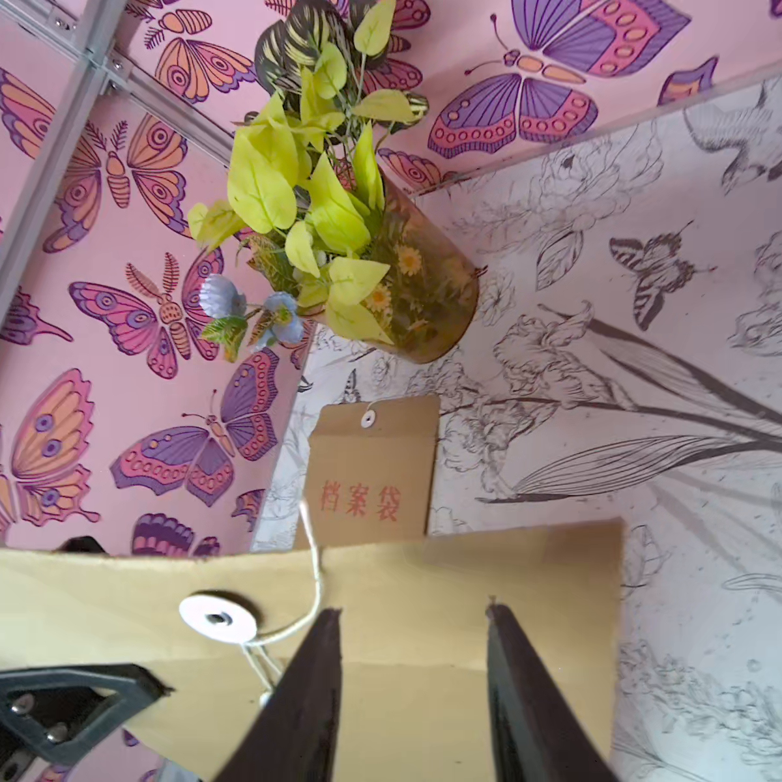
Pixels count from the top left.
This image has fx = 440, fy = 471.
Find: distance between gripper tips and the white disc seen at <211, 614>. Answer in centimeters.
7.9
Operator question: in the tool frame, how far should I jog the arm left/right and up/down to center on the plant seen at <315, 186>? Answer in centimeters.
9.1 left, then 5.9 up
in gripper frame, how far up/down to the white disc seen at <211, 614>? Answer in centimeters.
3.5 down
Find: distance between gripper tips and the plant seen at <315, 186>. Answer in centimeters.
38.5
